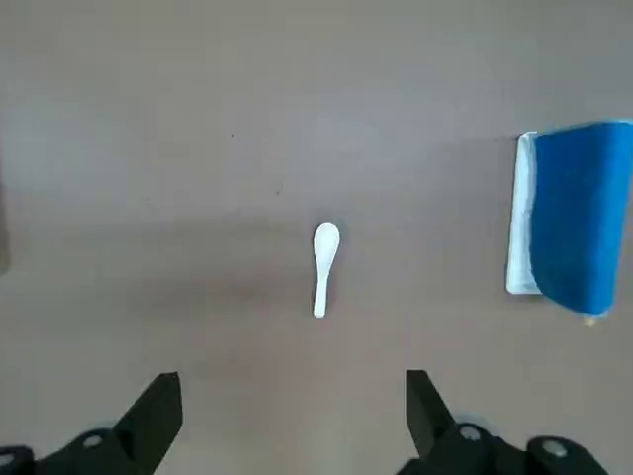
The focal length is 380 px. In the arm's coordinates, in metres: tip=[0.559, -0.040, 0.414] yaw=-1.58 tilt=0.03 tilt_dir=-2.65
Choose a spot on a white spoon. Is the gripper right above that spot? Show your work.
White spoon: pixel (326, 235)
Spot straight below the gripper: (308, 236)
Offset right in the image ~ 0.026 m
Offset up in the image ~ 0.004 m
Image right, in the arm's axes = (cos(yaw), sin(yaw)) = (cos(-1.58), sin(-1.58)) = (-0.009, -1.000)
Image up, in the arm's axes = (-sin(yaw), cos(yaw)) = (1.000, -0.009)
Move = offset right * image right + offset up * image up = 0.026 * (-0.009, -1.000) + 0.004 * (1.000, -0.009) = (0.004, -0.026) m
New position = tip + move = (0.559, -0.040) + (0.004, -0.026) = (0.563, -0.066) m
Length of the move = sqrt(0.004**2 + (-0.026)**2) = 0.026 m
Lined up (within 0.02 m)? 0.026 >= 0.02, so no
